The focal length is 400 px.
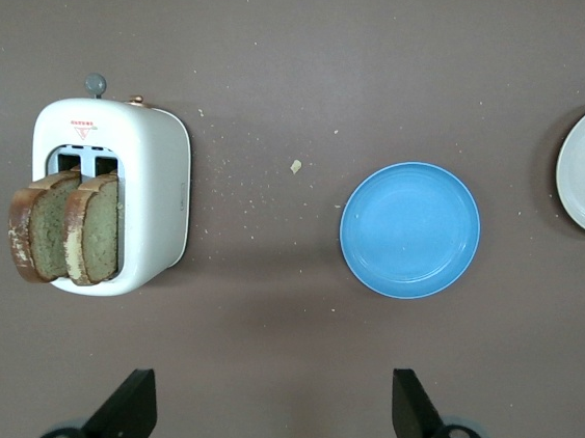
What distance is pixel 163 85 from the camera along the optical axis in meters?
0.58

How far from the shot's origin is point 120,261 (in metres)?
0.46

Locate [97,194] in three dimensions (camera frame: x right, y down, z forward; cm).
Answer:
(-19.3, -2.4, 40.0)

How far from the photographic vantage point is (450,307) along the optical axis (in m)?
0.61

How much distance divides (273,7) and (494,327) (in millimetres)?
571

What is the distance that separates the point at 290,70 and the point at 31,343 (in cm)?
59.7

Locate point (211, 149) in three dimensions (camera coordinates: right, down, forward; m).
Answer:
(-0.118, -0.100, 0.590)

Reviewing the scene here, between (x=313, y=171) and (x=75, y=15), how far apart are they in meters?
0.40

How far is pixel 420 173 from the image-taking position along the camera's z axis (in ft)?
1.86

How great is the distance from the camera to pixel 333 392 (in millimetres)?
642

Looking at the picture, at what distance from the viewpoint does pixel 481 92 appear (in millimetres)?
556

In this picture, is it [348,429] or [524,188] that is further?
[348,429]

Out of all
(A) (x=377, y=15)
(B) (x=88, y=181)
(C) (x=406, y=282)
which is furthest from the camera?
(C) (x=406, y=282)

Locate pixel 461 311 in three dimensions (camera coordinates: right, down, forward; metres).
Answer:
(0.260, 0.143, 0.609)

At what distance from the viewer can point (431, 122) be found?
0.57 m

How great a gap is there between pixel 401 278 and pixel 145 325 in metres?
0.41

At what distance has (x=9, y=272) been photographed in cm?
63.9

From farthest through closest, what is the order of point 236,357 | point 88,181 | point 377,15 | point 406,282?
point 236,357 > point 406,282 > point 377,15 > point 88,181

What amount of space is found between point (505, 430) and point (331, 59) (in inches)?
25.20

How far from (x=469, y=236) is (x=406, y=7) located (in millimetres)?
329

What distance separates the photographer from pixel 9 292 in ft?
2.11

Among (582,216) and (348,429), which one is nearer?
(582,216)
